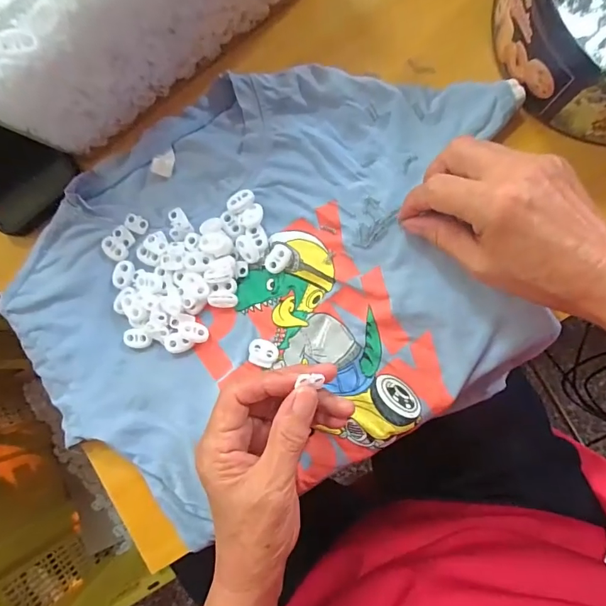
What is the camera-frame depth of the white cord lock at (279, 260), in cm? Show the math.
Opposite edges: (287, 246), (268, 271)
Actual size across the line of sight ~ 2.4 cm
Size in pixels = sqrt((287 - 268)**2 + (271 - 246)**2) = 31 px
Focal length ~ 420 px
Depth = focal length * actual size / size in pixels = 420 * 2.4 / 31 = 32.5 cm
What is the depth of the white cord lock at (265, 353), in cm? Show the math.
Opposite edges: (248, 353), (279, 353)
Actual size across the line of sight ~ 2.3 cm
Size in pixels = 279 - 248 = 31 px
Depth = focal length * actual size / size in pixels = 420 * 2.3 / 31 = 31.2 cm
